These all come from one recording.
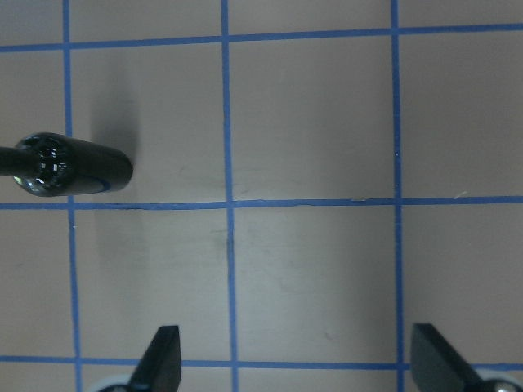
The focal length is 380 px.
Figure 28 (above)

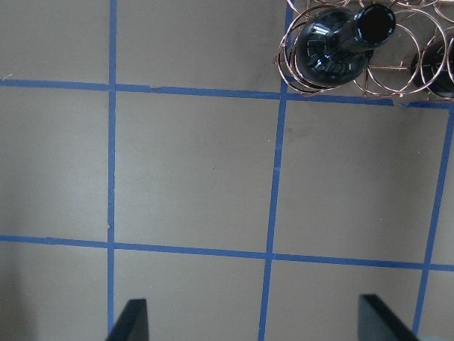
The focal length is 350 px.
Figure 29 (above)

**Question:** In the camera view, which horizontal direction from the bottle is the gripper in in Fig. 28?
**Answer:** Right

